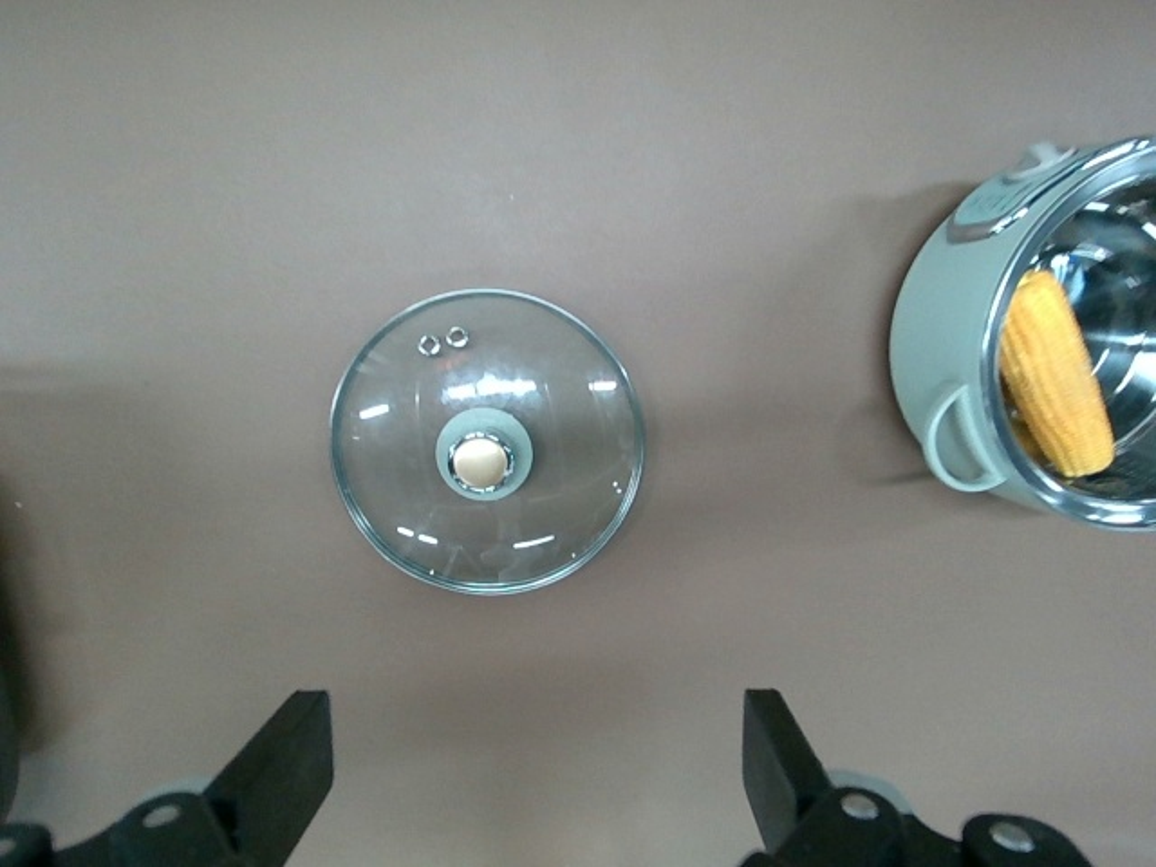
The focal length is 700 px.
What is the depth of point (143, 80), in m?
0.478
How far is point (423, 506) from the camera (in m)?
0.551
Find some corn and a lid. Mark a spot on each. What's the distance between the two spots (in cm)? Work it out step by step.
Corn: at (1044, 365), depth ≈ 47.2 cm
Lid: at (488, 419), depth ≈ 52.2 cm
Offset in the image plane ≈ 38.6 cm
Depth offset = 52.2 - 47.2 = 5.0 cm
Straight-line distance = √(offset in the image plane² + depth offset²) = √(38.6² + 5.0²) = 38.9 cm
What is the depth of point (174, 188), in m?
0.493
